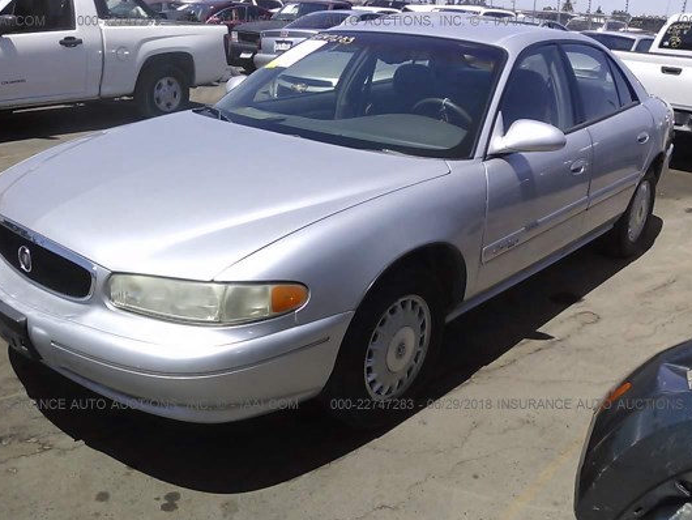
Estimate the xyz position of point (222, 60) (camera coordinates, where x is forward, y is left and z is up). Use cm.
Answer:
(1041, 176, 284)

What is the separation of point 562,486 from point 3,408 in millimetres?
2397

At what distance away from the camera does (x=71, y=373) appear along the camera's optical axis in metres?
2.73

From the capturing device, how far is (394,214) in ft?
9.63

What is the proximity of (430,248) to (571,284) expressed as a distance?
2191 mm

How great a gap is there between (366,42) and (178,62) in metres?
6.42

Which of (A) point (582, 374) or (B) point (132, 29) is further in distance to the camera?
(B) point (132, 29)

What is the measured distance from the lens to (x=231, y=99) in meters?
4.17

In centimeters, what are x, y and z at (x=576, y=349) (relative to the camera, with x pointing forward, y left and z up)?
(411, -127, -49)

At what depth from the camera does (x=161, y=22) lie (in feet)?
32.4

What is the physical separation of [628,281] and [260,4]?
23.4 meters

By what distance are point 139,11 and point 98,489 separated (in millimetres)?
8332

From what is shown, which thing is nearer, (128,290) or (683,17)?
(128,290)

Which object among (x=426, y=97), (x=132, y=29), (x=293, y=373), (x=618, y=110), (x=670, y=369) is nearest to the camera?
(x=670, y=369)

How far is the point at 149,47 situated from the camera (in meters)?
9.43

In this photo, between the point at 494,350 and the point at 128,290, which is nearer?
the point at 128,290

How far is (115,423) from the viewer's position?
3158 millimetres

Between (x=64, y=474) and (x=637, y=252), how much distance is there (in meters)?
4.52

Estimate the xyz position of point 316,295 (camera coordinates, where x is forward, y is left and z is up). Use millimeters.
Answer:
(2627, 105, -128)

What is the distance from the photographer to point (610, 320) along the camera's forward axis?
4.52 m

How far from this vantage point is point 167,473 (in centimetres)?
287

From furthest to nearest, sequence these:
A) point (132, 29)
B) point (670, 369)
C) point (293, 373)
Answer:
1. point (132, 29)
2. point (293, 373)
3. point (670, 369)

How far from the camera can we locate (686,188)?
7913 mm
